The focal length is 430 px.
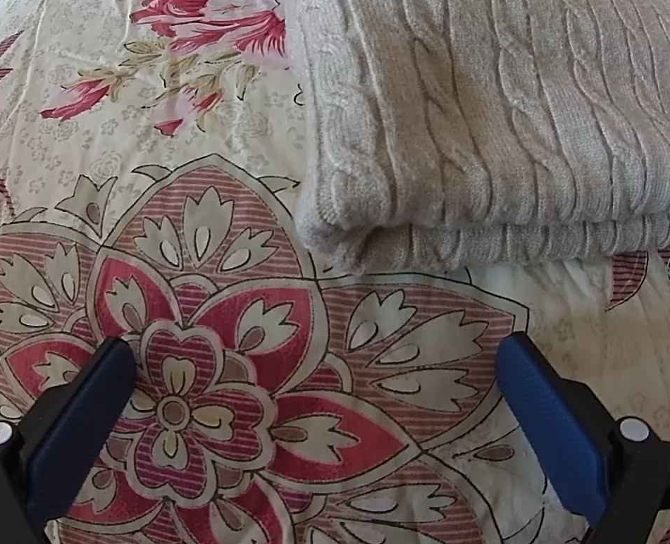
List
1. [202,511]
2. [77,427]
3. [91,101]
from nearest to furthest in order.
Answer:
[77,427], [202,511], [91,101]

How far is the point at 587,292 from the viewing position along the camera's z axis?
12.4cm

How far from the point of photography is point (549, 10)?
10.7 cm

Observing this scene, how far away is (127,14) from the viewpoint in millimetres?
172

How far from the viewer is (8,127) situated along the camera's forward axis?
0.478ft

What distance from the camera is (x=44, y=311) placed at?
117 mm

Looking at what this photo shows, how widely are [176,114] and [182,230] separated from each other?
1.97 inches

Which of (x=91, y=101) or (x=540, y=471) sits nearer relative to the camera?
(x=540, y=471)

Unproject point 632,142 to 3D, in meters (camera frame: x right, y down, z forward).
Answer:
(0.087, -0.034, 0.099)

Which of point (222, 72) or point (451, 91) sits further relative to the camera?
point (222, 72)

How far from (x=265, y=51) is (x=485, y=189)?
0.11m

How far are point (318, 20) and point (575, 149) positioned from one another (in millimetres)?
80

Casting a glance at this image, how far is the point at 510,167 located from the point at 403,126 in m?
0.03

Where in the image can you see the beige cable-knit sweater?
[531, 71]

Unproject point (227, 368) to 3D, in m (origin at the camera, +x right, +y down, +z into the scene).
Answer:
(-0.029, 0.027, 0.114)

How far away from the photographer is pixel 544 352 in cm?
11.7

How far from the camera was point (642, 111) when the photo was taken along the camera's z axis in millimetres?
109

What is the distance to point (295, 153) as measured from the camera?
0.460 ft

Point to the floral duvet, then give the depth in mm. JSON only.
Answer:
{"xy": [178, 395], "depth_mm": 111}
